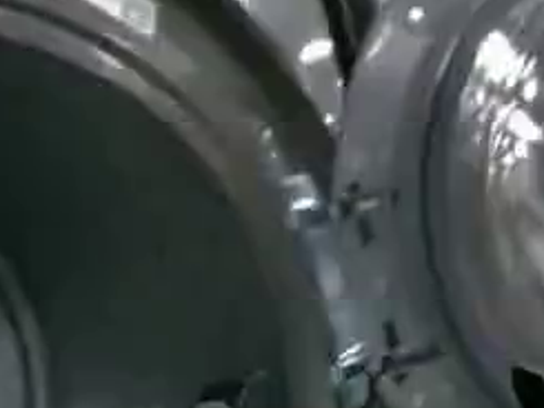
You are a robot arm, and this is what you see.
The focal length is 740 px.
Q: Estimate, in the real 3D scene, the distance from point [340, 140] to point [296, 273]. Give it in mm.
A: They're about 101 millimetres apart.
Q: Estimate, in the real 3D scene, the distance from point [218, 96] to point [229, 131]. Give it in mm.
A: They're about 25 millimetres apart.
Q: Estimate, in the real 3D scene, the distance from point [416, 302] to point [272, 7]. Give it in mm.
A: They're about 241 millimetres apart.
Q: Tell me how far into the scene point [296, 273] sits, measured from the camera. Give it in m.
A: 0.528 metres.
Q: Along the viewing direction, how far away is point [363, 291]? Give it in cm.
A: I'd say 51.5 centimetres.
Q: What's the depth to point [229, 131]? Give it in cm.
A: Estimated at 51.1 centimetres.
